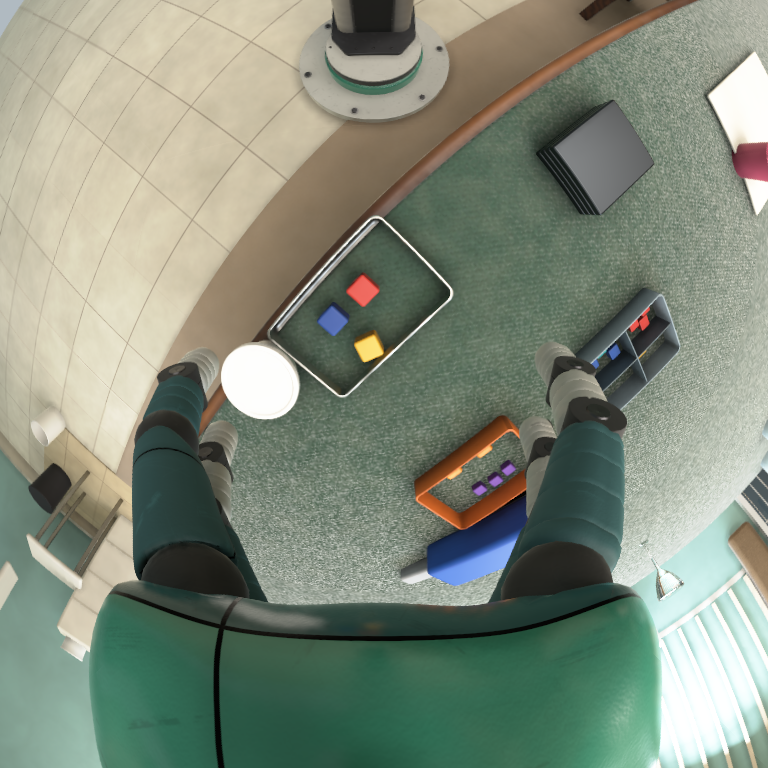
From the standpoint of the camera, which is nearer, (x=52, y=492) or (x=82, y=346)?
(x=82, y=346)

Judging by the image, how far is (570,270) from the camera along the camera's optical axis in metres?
0.334

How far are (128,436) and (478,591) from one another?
175.1 cm

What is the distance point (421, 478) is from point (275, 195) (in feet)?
3.184

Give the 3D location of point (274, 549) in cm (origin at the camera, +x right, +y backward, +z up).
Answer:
(-21.2, -55.9, -32.0)

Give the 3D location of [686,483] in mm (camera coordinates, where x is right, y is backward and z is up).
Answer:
(733, -535, -241)

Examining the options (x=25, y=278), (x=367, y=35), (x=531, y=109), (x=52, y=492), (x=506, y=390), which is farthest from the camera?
(x=52, y=492)

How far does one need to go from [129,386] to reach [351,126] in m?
1.439

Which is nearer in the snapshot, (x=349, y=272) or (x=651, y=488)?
(x=349, y=272)

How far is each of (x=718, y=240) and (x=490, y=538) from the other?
61.7 cm

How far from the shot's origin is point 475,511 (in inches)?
19.27

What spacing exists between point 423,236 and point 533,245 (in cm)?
12.6

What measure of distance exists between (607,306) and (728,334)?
1.126 ft

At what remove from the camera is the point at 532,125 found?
257 millimetres

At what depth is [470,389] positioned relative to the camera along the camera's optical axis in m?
0.404

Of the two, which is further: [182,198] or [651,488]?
[182,198]

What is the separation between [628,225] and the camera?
0.990ft

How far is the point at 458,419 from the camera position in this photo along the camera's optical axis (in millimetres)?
424

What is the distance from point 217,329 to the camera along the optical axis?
1124 millimetres

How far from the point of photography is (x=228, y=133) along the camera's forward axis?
31.79 inches

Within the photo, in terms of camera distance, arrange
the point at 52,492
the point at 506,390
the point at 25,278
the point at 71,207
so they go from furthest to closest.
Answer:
the point at 52,492
the point at 25,278
the point at 71,207
the point at 506,390

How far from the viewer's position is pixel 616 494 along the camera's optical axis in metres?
0.050

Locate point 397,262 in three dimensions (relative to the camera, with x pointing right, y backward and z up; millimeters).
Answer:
(14, -333, 129)
